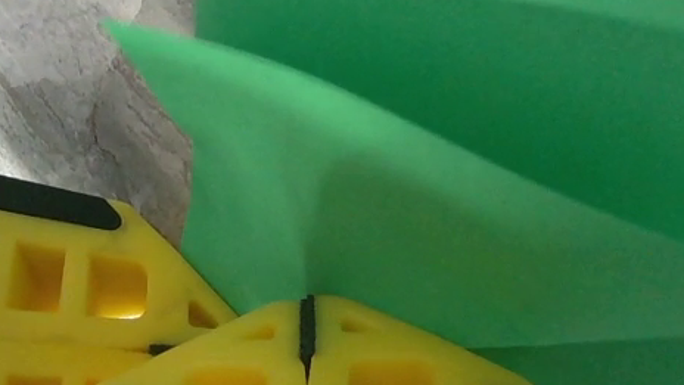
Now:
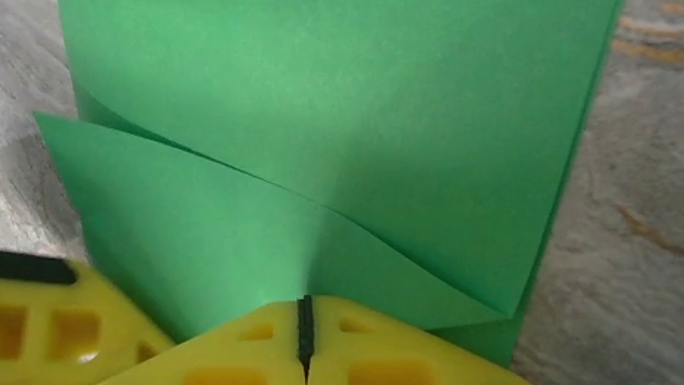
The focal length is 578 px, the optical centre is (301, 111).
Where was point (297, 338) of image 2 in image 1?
on the gripper
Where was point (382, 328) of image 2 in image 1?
on the gripper
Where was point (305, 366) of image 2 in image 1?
on the gripper
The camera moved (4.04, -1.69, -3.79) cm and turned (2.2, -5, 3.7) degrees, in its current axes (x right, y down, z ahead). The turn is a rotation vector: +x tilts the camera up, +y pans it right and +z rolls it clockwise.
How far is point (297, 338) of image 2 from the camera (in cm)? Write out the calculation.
Same point in image 1: it moves with the camera, so can't triangulate
Depth: about 7.6 cm
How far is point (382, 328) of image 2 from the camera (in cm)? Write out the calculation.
Same point in image 1: it moves with the camera, so can't triangulate
Depth: about 7.9 cm
